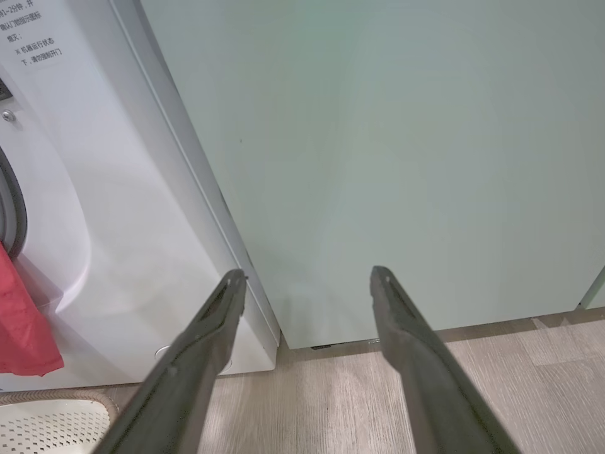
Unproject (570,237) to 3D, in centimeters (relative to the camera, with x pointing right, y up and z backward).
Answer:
(28.7, -1.1, -32.0)

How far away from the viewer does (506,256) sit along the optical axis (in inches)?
13.22

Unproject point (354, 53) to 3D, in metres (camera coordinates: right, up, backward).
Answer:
(0.034, 0.112, -0.198)

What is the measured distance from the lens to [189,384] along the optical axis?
0.065 meters

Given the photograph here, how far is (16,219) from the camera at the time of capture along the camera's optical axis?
0.293 m

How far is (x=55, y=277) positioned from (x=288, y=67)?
0.355 metres

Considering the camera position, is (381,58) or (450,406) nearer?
(450,406)

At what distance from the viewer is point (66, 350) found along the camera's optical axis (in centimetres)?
43.1

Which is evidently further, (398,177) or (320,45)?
(398,177)

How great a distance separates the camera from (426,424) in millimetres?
64

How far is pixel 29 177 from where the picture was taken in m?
0.263

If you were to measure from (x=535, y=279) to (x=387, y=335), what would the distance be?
0.386m

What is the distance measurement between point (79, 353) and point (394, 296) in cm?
51.8

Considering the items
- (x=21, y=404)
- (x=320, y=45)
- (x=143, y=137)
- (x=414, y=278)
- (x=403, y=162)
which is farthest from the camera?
(x=21, y=404)

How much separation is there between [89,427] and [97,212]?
1.206 ft

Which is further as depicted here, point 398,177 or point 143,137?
point 398,177

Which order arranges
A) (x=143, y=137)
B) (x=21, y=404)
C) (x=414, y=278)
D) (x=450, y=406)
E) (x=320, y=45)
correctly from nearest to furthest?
1. (x=450, y=406)
2. (x=320, y=45)
3. (x=143, y=137)
4. (x=414, y=278)
5. (x=21, y=404)

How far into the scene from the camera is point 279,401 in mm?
477

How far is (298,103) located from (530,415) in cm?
50.0

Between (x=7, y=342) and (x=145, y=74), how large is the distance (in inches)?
13.82

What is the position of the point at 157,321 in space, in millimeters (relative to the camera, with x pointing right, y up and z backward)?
(-182, -119, -385)

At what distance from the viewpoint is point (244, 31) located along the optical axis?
18.8 centimetres

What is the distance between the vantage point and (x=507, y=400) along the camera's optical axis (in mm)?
423
